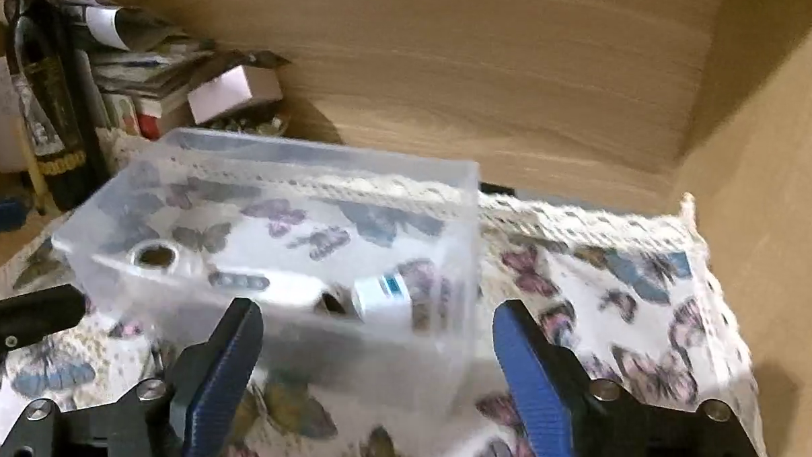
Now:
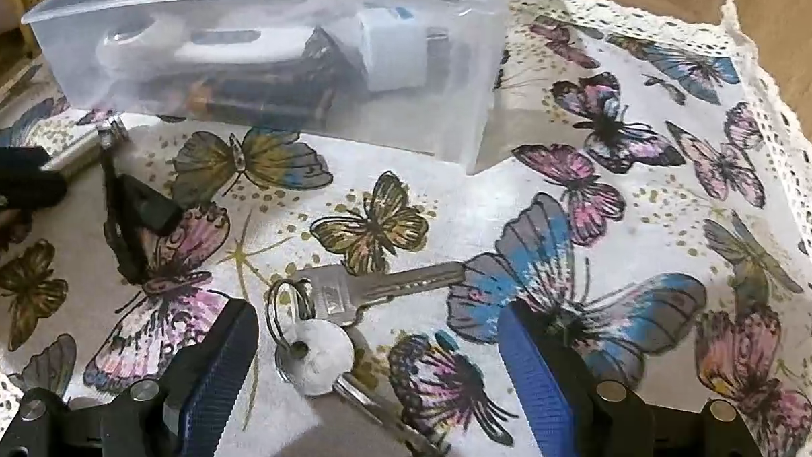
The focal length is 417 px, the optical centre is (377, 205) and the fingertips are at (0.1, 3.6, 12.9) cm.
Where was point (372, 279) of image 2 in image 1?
out of view
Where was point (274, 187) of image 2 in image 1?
[292, 433]
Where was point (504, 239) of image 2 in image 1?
out of view
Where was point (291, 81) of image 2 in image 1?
[299, 337]
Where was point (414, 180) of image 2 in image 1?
[398, 431]
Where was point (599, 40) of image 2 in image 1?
[564, 257]
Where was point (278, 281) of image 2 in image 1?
out of view
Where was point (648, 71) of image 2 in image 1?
[605, 286]
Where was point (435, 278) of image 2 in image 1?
out of view
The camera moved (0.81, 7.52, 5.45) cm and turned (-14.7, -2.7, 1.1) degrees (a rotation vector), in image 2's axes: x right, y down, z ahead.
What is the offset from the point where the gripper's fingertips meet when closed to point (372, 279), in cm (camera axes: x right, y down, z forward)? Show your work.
Match in image 1: out of view, so can't triangulate
Depth ≈ 13.7 cm
Right of the camera = (x − centre x) × depth ÷ focal length = (372 − 377) × 13.7 ÷ 417 = -0.2 cm
Down from the camera = (y − centre y) × depth ÷ focal length = (279 − 205) × 13.7 ÷ 417 = 2.4 cm
Offset = (right, down, depth) − fingertips = (-0.2, 2.4, 13.7) − (0.1, 3.6, 12.9) = (-0.3, -1.2, 0.8) cm
Between the fingers? maybe
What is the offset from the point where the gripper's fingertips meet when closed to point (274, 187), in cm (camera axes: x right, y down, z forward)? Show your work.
Match in image 1: (292, 433)
Lens distortion: too large to triangulate
Depth ≈ 16.2 cm
Right of the camera = (x − centre x) × depth ÷ focal length = (274 − 377) × 16.2 ÷ 417 = -4.0 cm
Down from the camera = (y − centre y) × depth ÷ focal length = (187 − 205) × 16.2 ÷ 417 = -0.7 cm
Offset = (right, down, depth) − fingertips = (-4.0, -0.7, 16.2) − (0.1, 3.6, 12.9) = (-4.1, -4.3, 3.3) cm
Between the fingers? no
